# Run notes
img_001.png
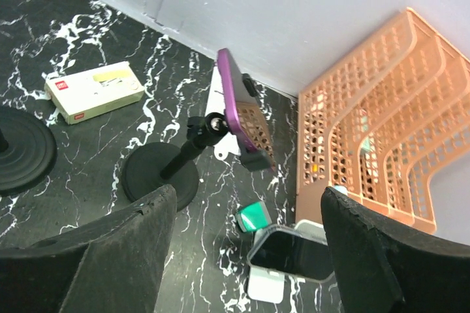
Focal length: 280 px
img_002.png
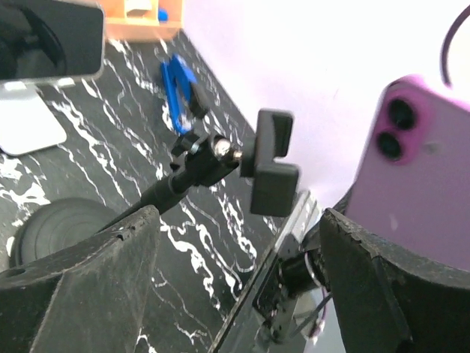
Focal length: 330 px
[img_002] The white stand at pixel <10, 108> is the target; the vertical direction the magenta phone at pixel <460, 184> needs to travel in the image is up.
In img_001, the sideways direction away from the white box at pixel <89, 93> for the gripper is right.
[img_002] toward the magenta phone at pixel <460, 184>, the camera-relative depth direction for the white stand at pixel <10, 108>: closer
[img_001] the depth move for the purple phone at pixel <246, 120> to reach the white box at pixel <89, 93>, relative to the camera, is farther
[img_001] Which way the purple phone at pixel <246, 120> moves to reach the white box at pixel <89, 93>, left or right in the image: left.
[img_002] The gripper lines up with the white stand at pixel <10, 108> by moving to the left.
